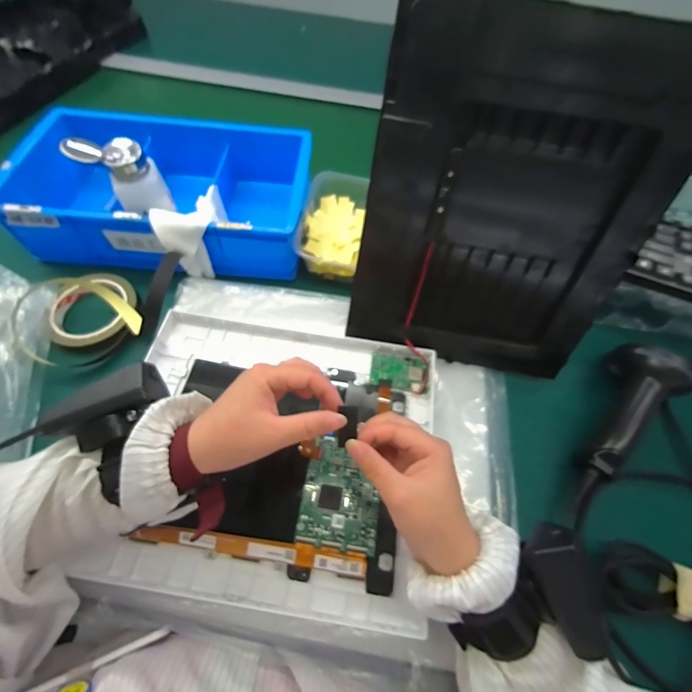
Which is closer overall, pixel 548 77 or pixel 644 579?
pixel 548 77

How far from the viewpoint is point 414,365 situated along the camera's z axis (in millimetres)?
383

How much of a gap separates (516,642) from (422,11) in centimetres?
40.4

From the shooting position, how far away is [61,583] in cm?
24.9

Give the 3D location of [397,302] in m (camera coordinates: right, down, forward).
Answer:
(0.053, -0.045, 0.352)

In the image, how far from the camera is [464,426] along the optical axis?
0.364m

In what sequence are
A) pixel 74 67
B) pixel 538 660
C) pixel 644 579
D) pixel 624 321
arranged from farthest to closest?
1. pixel 74 67
2. pixel 624 321
3. pixel 644 579
4. pixel 538 660

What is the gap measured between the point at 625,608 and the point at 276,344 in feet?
1.314

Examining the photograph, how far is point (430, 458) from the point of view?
0.235 meters

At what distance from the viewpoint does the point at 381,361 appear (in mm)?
383

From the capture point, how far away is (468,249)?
1.027ft

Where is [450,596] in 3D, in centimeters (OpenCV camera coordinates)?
(6.3, 15.2, 20.8)

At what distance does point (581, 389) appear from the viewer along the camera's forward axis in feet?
1.273

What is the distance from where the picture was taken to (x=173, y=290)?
0.401 metres

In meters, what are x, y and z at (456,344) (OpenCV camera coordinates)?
(0.122, -0.002, 0.378)

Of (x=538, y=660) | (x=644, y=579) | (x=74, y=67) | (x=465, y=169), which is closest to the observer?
(x=538, y=660)

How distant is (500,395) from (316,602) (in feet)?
0.880

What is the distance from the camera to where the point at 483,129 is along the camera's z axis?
25.7 centimetres

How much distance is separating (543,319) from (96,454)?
1.308 ft

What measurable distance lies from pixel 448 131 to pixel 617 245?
18.2 centimetres

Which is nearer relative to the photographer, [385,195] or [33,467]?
[33,467]

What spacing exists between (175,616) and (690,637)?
42.1cm

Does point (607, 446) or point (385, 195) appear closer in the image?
point (385, 195)
